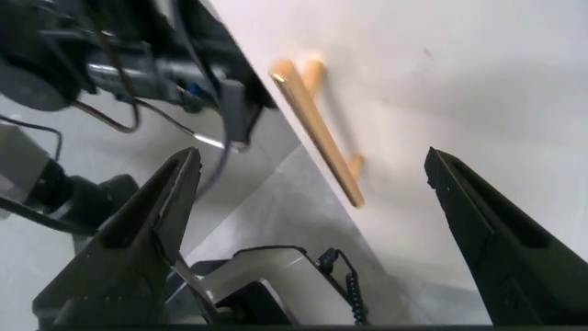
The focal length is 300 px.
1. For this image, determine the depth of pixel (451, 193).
around 0.102m
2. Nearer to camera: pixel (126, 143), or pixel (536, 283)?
pixel (536, 283)
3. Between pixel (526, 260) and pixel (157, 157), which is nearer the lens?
pixel (526, 260)
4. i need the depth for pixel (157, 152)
around 0.726m
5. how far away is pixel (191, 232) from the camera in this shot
around 0.948m
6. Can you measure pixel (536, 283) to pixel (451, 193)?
around 0.038m
